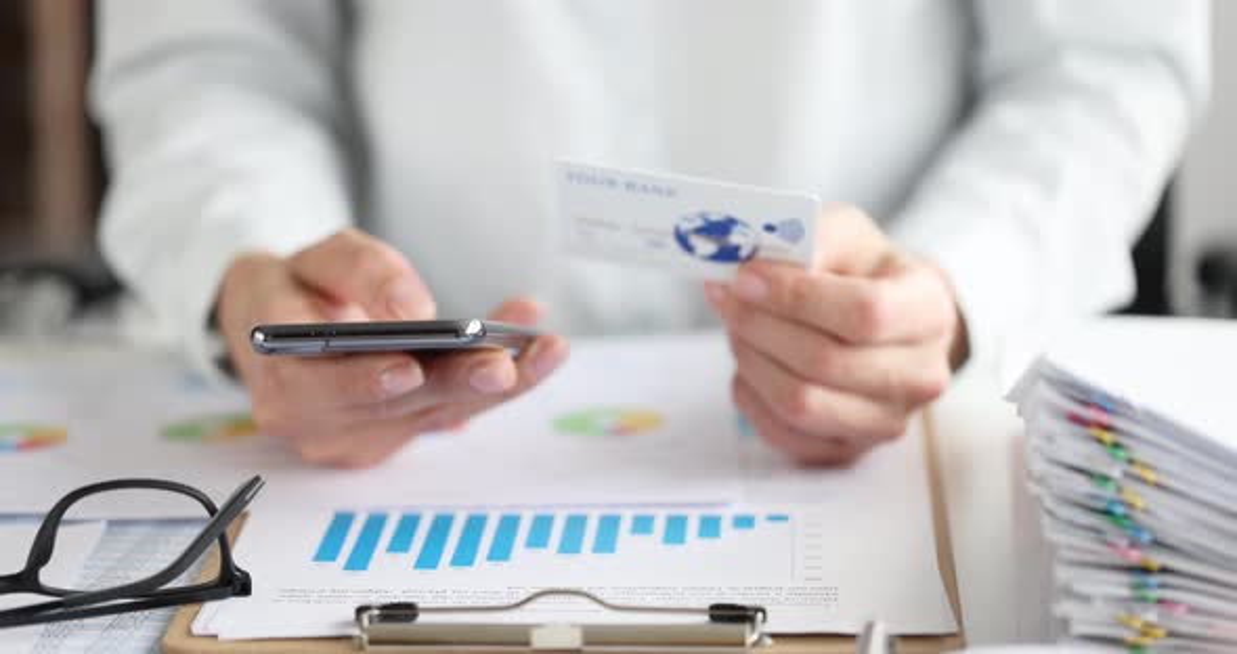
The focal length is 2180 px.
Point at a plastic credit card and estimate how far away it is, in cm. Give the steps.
Position in the image: (682, 221)
Endpoints: (558, 206), (814, 235)
Size in pixels = sqrt((814 - 558)^2 + (235 - 206)^2) = 258 px
True size: about 8.3 cm
Distance from the camera = focal length * true size / size in pixels = 2180 * 8.3 / 258 = 70.1 cm
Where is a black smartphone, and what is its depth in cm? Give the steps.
Position in the image: (388, 336)
Endpoints: (250, 338), (537, 334)
Size in pixels = sqrt((537 - 250)^2 + (338 - 334)^2) = 287 px
True size: about 8.7 cm
Distance from the camera = focal length * true size / size in pixels = 2180 * 8.7 / 287 = 66.1 cm
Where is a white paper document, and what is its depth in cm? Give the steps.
Position in the image: (611, 556)
Endpoints: (202, 613), (931, 543)
Size in pixels = sqrt((931 - 202)^2 + (613 - 543)^2) = 732 px
True size: about 22.5 cm
Distance from the camera = focal length * true size / size in pixels = 2180 * 22.5 / 732 = 67.0 cm
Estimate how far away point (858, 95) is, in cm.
90.7
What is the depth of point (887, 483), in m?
0.73
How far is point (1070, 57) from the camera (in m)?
0.87
